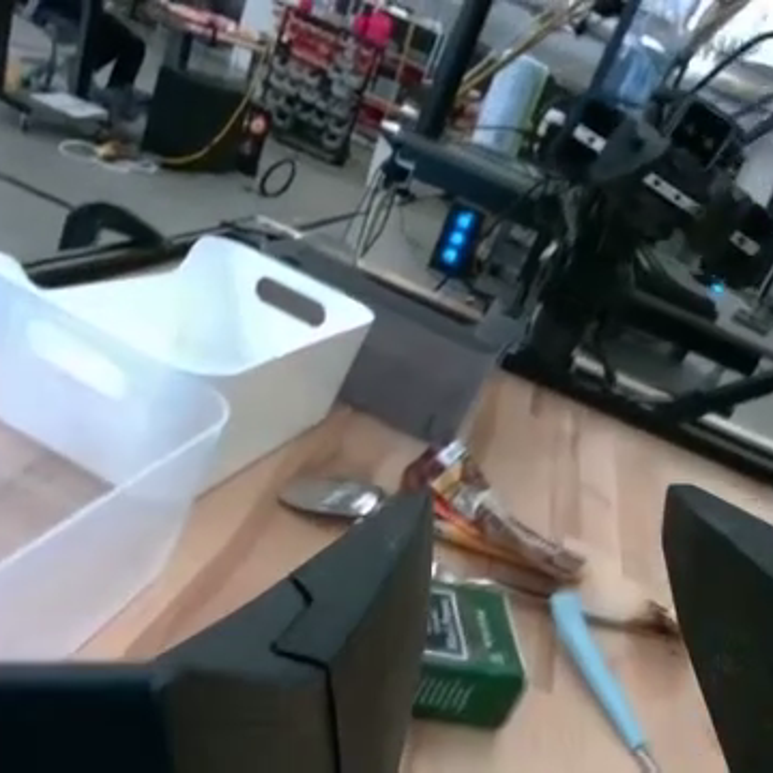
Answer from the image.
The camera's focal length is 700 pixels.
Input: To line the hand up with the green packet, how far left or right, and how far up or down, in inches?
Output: left by 0.8 in / down by 5.9 in
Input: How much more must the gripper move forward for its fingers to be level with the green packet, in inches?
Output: 5.7 in
